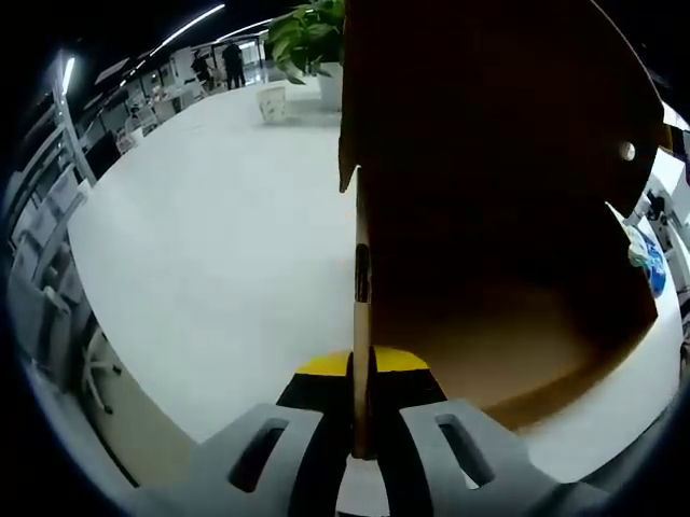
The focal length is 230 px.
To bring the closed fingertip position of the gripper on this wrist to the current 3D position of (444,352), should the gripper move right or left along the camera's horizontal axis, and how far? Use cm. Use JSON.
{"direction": "right", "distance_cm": 6.8}

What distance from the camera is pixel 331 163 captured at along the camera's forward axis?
12.39 inches

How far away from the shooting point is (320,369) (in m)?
0.085

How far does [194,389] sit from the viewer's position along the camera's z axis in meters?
0.130

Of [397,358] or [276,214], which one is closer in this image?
[397,358]

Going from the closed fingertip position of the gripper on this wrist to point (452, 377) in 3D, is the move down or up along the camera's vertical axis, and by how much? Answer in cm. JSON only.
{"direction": "down", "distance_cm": 4.0}

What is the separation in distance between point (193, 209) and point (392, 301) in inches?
11.69

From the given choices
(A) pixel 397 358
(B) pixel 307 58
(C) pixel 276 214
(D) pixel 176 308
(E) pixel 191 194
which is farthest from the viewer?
(B) pixel 307 58

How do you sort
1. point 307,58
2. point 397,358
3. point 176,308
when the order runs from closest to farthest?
point 397,358 → point 176,308 → point 307,58

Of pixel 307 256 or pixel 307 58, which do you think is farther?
pixel 307 58

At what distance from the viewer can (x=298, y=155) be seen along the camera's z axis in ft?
1.097

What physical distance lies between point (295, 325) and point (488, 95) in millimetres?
208

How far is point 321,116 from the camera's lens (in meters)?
0.451

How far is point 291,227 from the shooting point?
0.236 metres

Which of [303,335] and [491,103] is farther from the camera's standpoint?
[303,335]

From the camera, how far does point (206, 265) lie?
20.8cm

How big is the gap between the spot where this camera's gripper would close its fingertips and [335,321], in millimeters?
51

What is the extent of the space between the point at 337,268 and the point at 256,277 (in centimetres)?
7.8

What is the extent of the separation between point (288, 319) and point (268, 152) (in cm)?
30.2

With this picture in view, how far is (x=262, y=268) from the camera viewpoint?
20.6 centimetres

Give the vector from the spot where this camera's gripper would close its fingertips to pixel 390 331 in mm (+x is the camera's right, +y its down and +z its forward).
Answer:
(29, 8, 33)

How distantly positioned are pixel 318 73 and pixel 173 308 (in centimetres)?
48.0

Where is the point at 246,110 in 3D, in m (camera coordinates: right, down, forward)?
(-0.347, -0.449, 0.574)

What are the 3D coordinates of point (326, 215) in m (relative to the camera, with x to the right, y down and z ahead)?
(-0.031, -0.037, 0.246)

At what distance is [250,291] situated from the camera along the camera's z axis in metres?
0.190

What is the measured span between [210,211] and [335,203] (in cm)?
17.2

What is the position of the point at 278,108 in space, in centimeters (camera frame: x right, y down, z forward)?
(-16.7, -31.3, 41.4)
